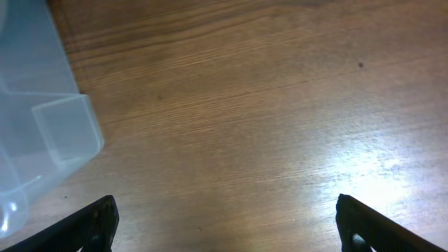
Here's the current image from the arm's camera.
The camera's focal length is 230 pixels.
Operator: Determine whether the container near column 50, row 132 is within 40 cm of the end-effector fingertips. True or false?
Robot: true
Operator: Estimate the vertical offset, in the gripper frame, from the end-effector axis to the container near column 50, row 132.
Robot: 2.9 cm down
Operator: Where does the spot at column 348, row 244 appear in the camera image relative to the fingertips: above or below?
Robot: below
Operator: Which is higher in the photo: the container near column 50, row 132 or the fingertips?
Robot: the container near column 50, row 132
